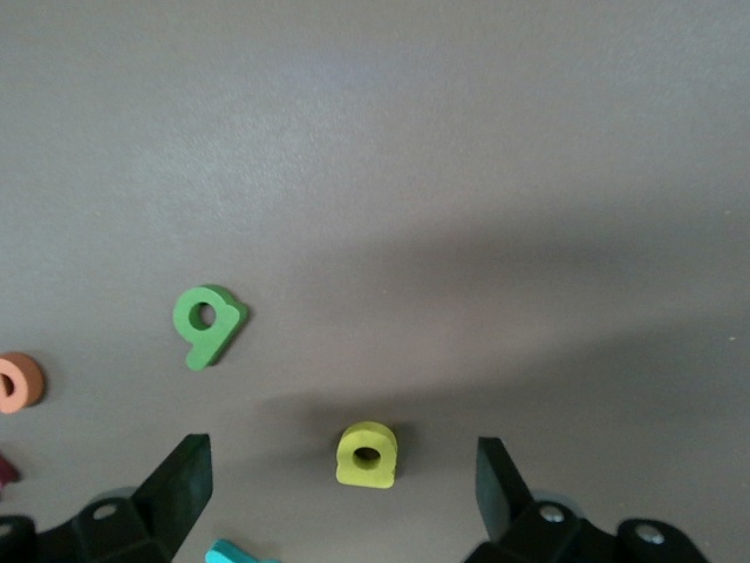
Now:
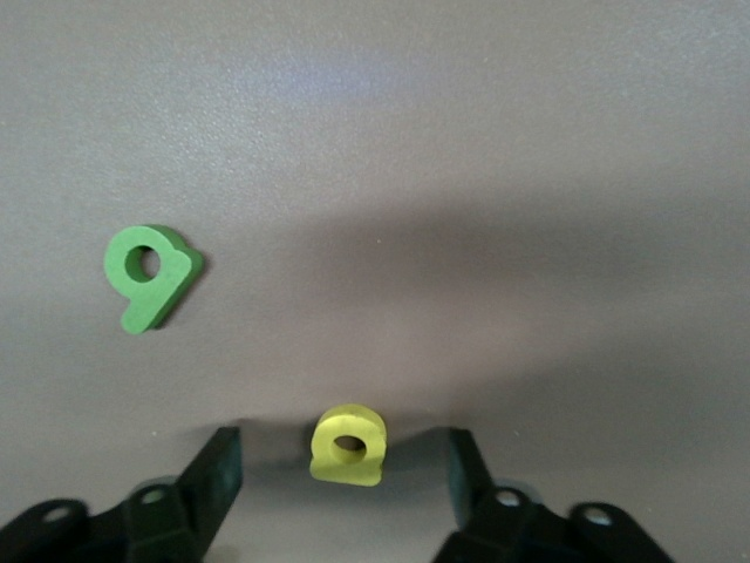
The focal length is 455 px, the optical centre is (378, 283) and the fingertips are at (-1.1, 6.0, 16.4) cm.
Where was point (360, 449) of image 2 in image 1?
[376, 458]
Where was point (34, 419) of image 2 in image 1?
[117, 439]
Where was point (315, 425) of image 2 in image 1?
[339, 439]
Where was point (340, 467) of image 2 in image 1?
[360, 473]
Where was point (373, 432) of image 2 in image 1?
[385, 444]
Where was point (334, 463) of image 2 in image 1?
[355, 470]
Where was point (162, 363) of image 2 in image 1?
[216, 392]
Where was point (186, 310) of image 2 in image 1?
[235, 349]
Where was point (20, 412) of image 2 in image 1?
[106, 433]
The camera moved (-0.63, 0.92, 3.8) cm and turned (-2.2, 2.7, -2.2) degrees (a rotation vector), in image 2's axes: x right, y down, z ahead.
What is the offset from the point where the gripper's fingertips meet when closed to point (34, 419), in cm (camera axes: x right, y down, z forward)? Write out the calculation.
Match in image 1: (117, 439)
Lens distortion: small
Without the rotation = (117, 439) rotated by (2.2, -2.7, 2.2) degrees = (85, 413)
Disparity in x = 85 − 34 = 51 px
Pixels from centre = 85 − 378 = -293 px
Depth = (focal length × move right − pixels from centre × move ahead) ÷ disparity = (455 × (-0.63) − (-293) × 3.8) ÷ 51 = (-286.65 − (-1113.4)) ÷ 51 = 826.75 ÷ 51 = 16.2 cm
Right of the camera ≈ -12.4 cm
Down from the camera ≈ 4.9 cm
From the fingertips = (right, down, depth) − fingertips = (-12.4, 4.9, 16.2) − (-1.1, 6.0, 16.4) = (-11.3, -1.1, -0.2) cm
Between the fingers? no
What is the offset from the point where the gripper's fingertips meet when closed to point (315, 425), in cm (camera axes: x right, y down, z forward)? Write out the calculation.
Match in image 1: (339, 439)
Lens distortion: small
Without the rotation = (339, 439) rotated by (2.2, -2.7, 2.2) degrees = (312, 419)
Disparity in y = 419 − 425 = -6 px, too small to triangulate
Depth ≈ 15.4 cm
Right of the camera = (x − centre x) × depth ÷ focal length = (315 − 378) × 15.4 ÷ 455 = -2.1 cm
Down from the camera = (y − centre y) × depth ÷ focal length = (425 − 283) × 15.4 ÷ 455 = 4.8 cm
From the fingertips = (right, down, depth) − fingertips = (-2.1, 4.8, 15.4) − (-1.1, 6.0, 16.4) = (-1.0, -1.2, -1.0) cm
Between the fingers? maybe
